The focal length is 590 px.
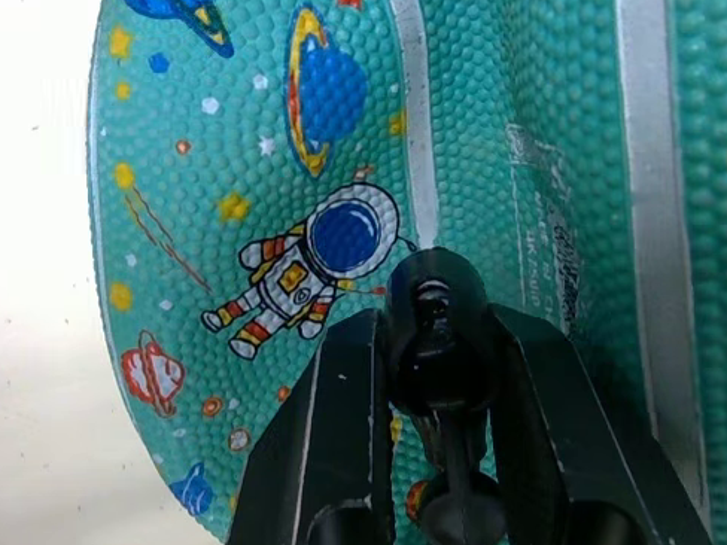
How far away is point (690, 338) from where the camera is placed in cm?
6.7

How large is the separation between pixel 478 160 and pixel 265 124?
41 millimetres

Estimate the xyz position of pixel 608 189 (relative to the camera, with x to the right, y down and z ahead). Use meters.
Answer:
(0.030, -0.010, 0.070)

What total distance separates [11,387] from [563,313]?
0.14 metres

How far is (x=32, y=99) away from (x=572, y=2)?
142 millimetres

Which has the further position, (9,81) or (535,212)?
(9,81)

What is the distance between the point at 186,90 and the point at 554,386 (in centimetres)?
6.9

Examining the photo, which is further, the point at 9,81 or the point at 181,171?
the point at 9,81

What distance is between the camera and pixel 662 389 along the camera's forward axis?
0.230 ft

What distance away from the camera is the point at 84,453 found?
0.16 metres

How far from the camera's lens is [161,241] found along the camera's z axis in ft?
0.32

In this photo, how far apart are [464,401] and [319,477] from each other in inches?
1.14

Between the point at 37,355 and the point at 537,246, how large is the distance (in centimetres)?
13.1

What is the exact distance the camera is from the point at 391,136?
10.8cm

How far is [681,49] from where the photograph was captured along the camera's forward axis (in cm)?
6.1

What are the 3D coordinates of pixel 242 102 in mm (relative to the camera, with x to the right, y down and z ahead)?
(-19, -27, 92)

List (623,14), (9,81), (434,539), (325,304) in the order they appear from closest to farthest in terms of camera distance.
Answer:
(623,14)
(434,539)
(325,304)
(9,81)

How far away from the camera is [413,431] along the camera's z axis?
99 mm

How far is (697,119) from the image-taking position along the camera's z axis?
2.42 inches

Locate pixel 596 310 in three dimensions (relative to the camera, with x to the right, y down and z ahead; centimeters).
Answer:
(3.1, 0.5, 7.6)

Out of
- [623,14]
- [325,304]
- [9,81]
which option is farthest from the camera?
[9,81]

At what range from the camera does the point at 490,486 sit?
8.6cm

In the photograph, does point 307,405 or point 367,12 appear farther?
point 367,12
